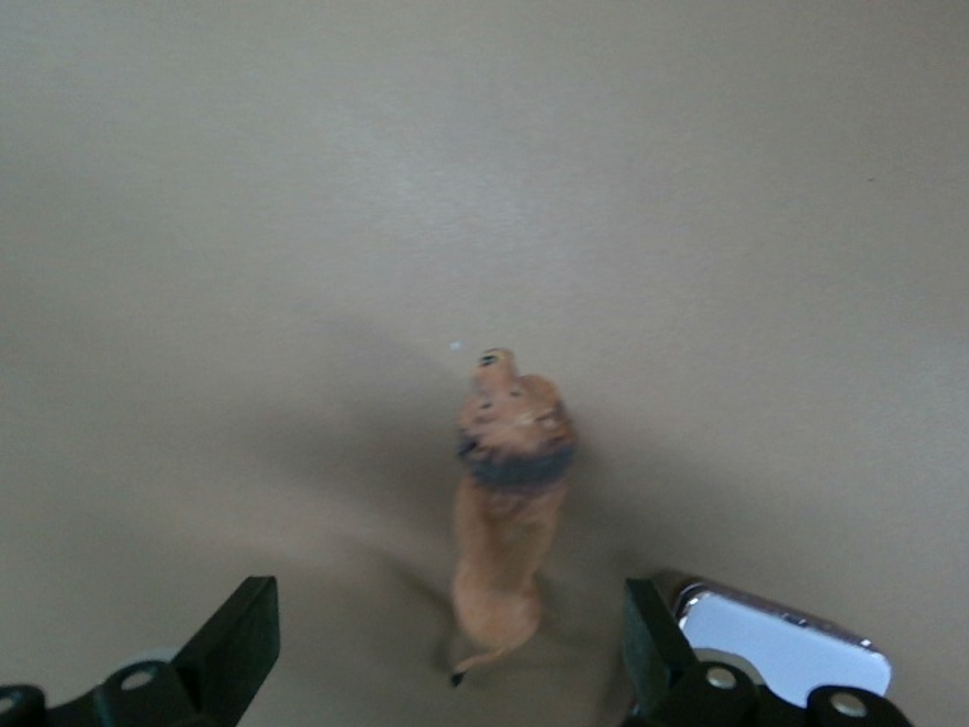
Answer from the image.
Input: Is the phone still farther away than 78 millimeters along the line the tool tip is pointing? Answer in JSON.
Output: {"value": false}
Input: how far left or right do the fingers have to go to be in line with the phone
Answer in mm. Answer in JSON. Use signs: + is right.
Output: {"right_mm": 123}
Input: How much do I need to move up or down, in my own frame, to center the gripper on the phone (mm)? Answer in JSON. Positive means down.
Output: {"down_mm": 46}
